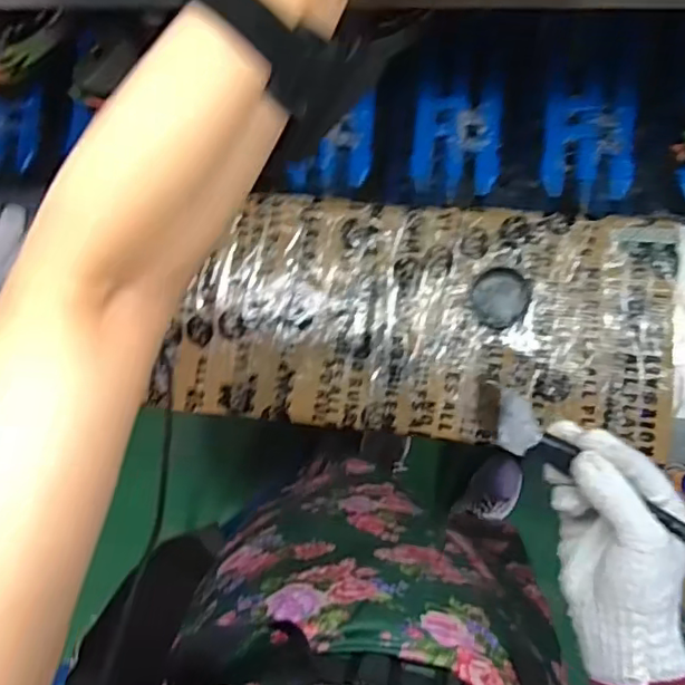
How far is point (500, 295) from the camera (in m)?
0.651
